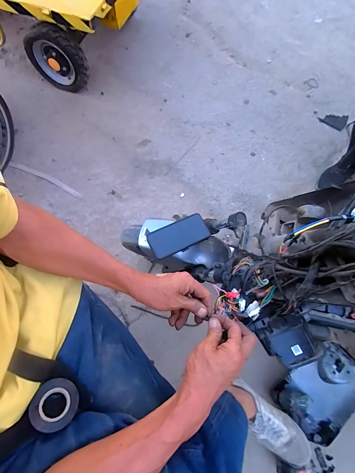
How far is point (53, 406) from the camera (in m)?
0.349
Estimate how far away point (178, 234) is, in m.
0.675
